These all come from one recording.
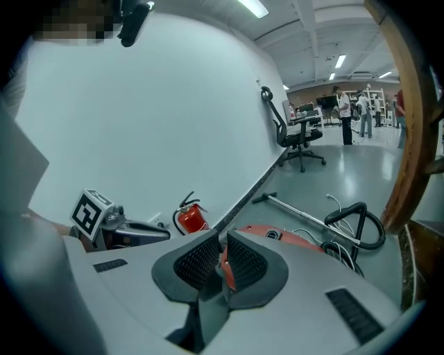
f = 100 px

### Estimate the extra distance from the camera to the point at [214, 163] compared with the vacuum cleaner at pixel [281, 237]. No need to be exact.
0.53 m

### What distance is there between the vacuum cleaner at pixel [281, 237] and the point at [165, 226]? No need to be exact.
0.59 m

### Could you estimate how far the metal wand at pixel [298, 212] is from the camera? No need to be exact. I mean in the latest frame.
0.63 m

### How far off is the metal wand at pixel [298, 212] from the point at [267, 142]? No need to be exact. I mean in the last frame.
0.97 m

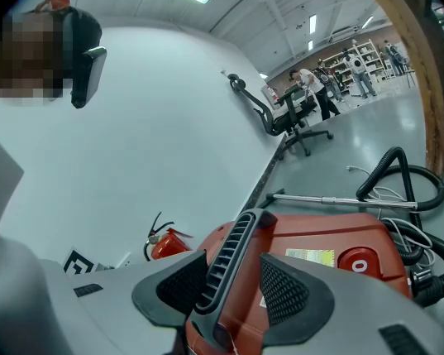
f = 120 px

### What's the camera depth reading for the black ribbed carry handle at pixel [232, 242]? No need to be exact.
0.11 m

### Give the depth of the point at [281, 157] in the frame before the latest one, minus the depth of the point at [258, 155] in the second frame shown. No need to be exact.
0.37 m

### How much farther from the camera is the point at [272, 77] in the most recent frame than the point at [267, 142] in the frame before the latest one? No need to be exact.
3.49 m

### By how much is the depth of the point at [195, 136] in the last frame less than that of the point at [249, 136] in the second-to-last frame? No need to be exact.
0.21 m

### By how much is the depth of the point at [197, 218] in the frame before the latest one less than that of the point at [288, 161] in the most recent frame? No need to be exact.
0.71 m

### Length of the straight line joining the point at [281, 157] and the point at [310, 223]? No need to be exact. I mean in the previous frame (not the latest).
1.27 m

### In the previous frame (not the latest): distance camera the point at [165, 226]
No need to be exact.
0.53 m

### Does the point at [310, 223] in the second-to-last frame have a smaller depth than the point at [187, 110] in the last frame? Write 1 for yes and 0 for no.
1

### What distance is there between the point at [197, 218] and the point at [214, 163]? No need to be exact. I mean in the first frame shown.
0.40 m

